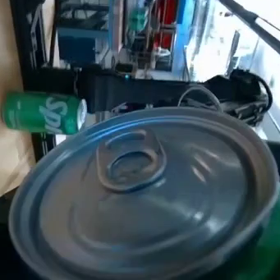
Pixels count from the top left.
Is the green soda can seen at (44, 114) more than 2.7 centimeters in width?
Yes
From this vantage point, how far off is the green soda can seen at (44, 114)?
Around 40.3 centimeters
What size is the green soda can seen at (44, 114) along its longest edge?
Around 12.5 centimeters
